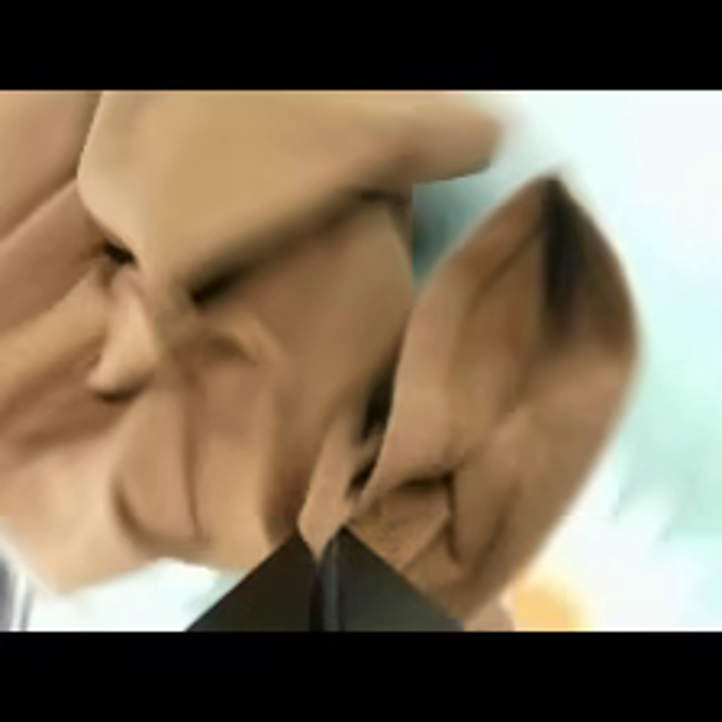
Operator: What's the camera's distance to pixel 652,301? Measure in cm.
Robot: 26.5cm
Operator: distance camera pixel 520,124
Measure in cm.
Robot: 29.1cm
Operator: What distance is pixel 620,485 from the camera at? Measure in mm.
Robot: 280mm
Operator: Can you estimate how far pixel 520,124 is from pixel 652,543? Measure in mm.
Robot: 169mm
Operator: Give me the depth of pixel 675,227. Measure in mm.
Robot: 257mm
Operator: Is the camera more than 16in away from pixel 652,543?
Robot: no
